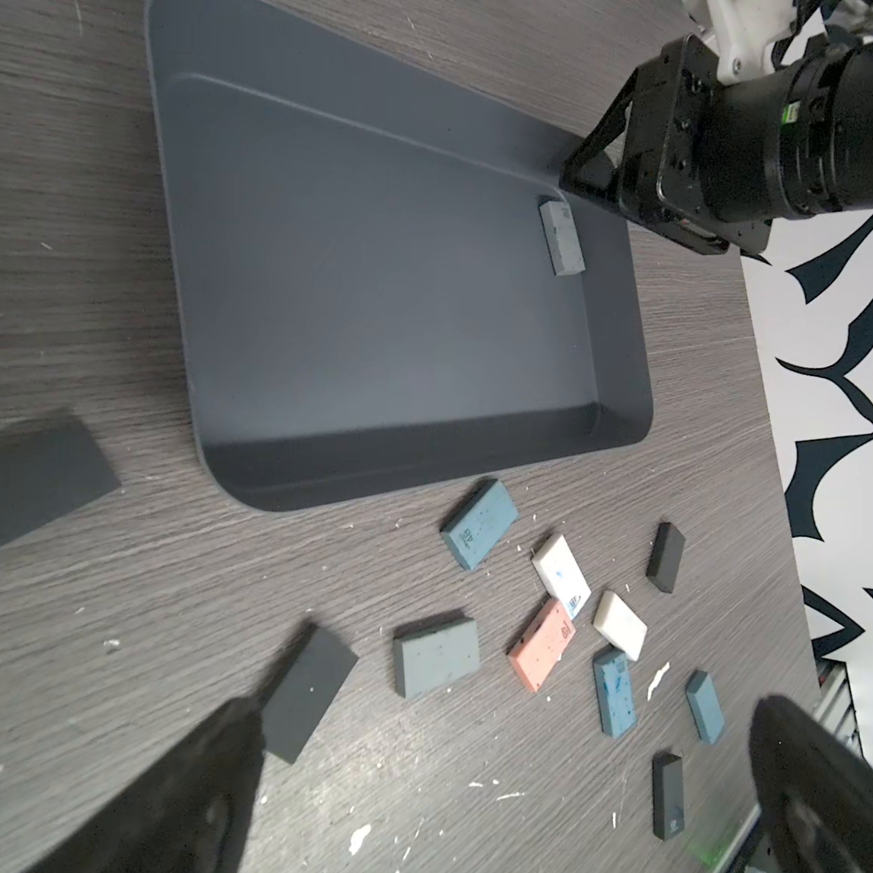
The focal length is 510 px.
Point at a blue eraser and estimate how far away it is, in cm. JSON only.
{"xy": [480, 522], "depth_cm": 28.2}
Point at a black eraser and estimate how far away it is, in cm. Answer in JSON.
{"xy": [38, 478], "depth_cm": 17.0}
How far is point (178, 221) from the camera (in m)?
0.207
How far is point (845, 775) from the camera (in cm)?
7.2
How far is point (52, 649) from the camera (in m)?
0.170
